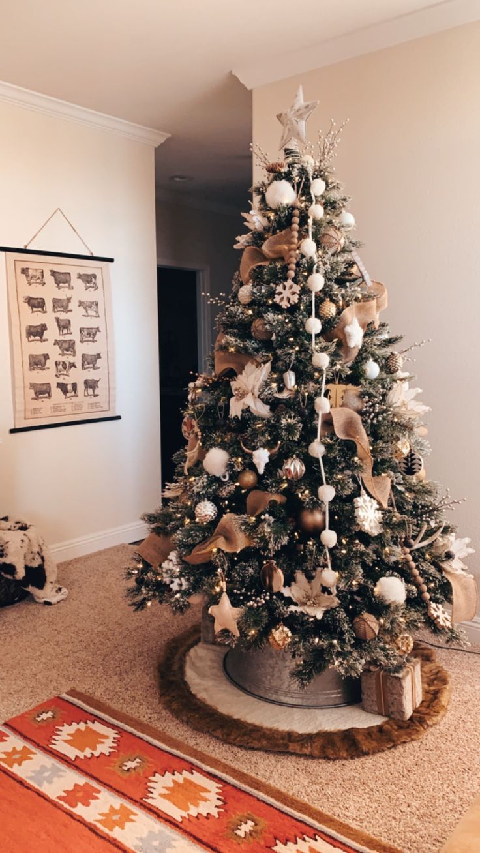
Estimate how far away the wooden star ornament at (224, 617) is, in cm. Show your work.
Opposite edges: (223, 592), (237, 637)
Real size ~ 15.0 cm
Apparent size = sqrt((237 - 223)**2 + (637 - 592)**2) = 47 px
Focal length ~ 640 px
Distance from the camera = focal length * real size / apparent size = 640 * 15.0 / 47 = 204.3 cm
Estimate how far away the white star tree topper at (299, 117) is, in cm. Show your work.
Opposite edges: (301, 86), (282, 149)
Real size ~ 23.1 cm
Apparent size = sqrt((301 - 282)**2 + (149 - 86)**2) = 66 px
Distance from the camera = focal length * real size / apparent size = 640 * 23.1 / 66 = 224.0 cm
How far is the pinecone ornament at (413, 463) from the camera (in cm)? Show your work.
Opposite edges: (411, 450), (411, 477)
Real size ~ 9.4 cm
Apparent size = 477 - 450 = 27 px
Distance from the camera = focal length * real size / apparent size = 640 * 9.4 / 27 = 222.8 cm
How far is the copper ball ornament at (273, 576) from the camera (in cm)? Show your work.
Opposite edges: (272, 560), (272, 593)
Real size ~ 10.6 cm
Apparent size = 593 - 560 = 33 px
Distance from the camera = focal length * real size / apparent size = 640 * 10.6 / 33 = 205.6 cm
